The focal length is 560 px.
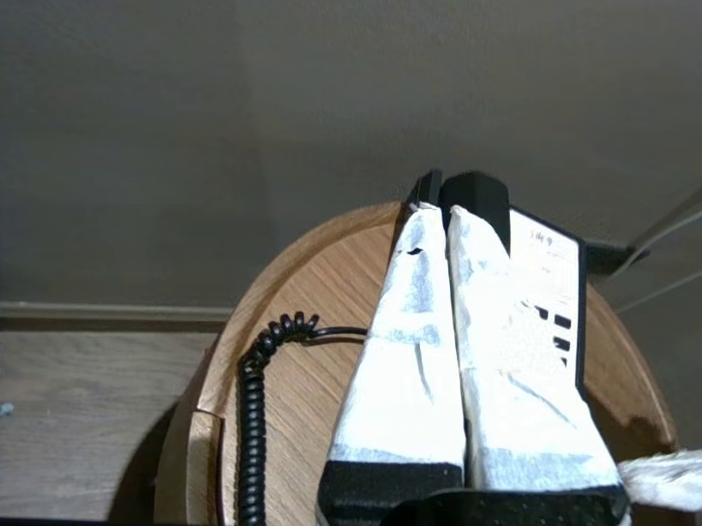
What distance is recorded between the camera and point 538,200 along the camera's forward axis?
677 mm

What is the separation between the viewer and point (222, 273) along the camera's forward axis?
76.8 cm

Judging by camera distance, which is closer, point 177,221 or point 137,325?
point 177,221

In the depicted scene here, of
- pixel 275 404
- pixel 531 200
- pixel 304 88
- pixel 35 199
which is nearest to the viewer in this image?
pixel 275 404

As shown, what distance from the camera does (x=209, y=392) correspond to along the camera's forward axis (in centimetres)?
33.8

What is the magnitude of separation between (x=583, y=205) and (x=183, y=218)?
49.0cm

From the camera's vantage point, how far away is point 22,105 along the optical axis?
1.428 feet

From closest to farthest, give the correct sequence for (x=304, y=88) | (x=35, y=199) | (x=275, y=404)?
(x=275, y=404), (x=304, y=88), (x=35, y=199)

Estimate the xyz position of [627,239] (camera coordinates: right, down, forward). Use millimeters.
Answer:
(430, -37, 829)

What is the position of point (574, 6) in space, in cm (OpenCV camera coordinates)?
(16.7, -19.1, 39.6)

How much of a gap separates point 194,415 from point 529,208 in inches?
20.13

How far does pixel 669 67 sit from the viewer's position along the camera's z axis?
0.470 metres

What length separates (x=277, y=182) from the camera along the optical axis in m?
0.574

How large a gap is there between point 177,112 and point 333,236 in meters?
0.167

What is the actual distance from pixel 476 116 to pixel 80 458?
713 millimetres

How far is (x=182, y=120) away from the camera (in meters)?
0.470

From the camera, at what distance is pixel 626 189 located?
67.3 cm

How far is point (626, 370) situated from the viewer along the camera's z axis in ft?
1.597

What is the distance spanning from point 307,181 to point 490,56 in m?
0.227

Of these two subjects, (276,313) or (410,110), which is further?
(410,110)

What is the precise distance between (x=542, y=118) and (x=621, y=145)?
122 mm

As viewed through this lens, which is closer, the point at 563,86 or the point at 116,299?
the point at 563,86

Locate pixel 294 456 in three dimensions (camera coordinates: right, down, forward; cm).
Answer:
(-3.3, 11.7, 34.6)
